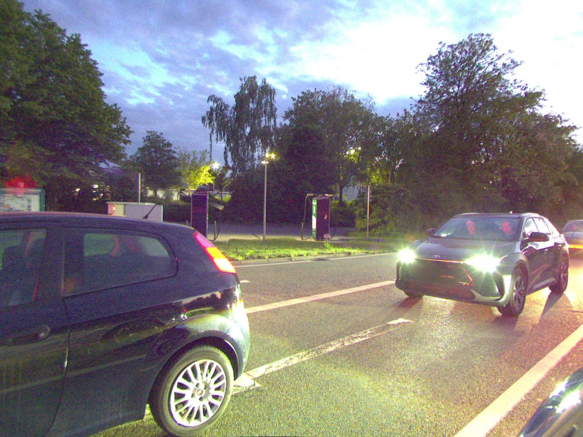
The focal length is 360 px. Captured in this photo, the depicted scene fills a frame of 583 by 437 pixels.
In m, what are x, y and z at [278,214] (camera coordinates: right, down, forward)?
(-1.34, -0.35, 35.56)

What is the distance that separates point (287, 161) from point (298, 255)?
25.1 m

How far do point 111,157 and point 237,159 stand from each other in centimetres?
1318

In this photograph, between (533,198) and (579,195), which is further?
(579,195)

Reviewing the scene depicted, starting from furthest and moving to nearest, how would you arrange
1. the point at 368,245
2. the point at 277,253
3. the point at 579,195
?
the point at 579,195 → the point at 368,245 → the point at 277,253

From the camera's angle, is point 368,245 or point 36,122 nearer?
point 368,245

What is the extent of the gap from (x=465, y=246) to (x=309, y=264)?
215 inches

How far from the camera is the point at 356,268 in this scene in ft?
34.5

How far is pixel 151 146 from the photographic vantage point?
145 feet

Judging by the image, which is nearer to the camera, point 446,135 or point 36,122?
point 36,122

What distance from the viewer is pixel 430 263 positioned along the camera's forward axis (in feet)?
19.3

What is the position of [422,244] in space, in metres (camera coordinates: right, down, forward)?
(2.32, 0.44, 6.59)

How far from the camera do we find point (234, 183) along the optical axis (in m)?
34.8

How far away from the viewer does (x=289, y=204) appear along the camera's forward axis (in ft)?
119

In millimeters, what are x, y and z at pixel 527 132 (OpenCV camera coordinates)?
(23018, -8143, 36651)

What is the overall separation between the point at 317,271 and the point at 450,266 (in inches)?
175

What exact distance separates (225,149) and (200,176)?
37199 millimetres

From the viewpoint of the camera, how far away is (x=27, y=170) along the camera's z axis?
19.6 metres

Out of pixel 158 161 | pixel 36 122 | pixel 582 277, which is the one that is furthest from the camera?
pixel 158 161

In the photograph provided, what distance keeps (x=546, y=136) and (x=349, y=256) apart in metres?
32.4

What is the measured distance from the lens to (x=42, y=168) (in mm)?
17647

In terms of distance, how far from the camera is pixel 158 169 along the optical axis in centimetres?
4369

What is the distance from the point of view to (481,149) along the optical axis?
1347 inches
